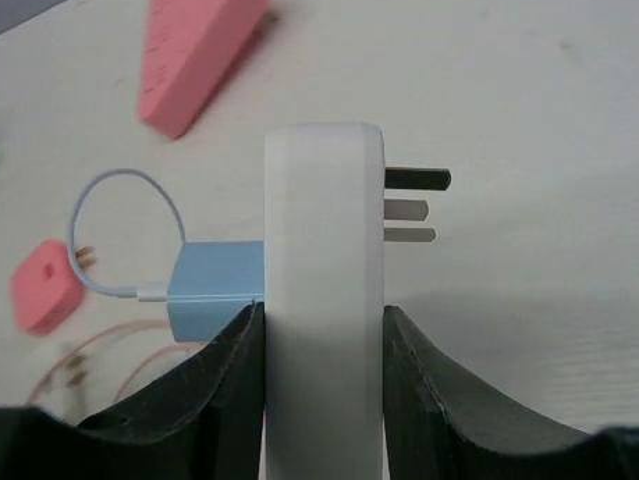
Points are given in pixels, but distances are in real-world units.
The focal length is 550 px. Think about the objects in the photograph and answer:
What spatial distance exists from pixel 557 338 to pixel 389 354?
0.147 meters

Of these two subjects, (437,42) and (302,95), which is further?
(302,95)

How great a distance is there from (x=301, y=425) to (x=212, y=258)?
3.94 inches

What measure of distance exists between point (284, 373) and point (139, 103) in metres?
0.337

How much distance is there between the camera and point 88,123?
49.8 cm

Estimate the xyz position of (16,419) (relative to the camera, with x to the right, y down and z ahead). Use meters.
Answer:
(-0.021, 0.012, 0.037)

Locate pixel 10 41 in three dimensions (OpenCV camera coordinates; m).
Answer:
(-0.363, -0.234, 0.650)

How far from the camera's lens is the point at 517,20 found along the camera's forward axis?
1.044ft

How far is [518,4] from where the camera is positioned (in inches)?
12.66

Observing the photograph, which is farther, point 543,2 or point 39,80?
point 39,80

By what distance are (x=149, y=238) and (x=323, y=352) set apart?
11.52 inches

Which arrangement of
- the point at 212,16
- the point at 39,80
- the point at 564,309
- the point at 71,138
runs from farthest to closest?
the point at 39,80 > the point at 71,138 > the point at 212,16 > the point at 564,309

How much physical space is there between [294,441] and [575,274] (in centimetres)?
17.1

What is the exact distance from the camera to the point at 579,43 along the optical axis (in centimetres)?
29.3

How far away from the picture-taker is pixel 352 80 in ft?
1.190

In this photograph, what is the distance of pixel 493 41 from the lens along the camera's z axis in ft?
1.052

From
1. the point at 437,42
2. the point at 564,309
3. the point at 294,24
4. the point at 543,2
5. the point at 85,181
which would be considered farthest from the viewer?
the point at 85,181

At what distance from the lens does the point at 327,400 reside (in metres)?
0.134

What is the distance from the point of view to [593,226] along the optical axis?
0.253 meters

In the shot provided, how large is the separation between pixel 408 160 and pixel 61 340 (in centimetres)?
28.1

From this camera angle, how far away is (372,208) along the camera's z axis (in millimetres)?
134

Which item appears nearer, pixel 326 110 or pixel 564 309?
pixel 564 309

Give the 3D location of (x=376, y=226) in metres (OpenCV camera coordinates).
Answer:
(0.014, -0.003, 0.135)
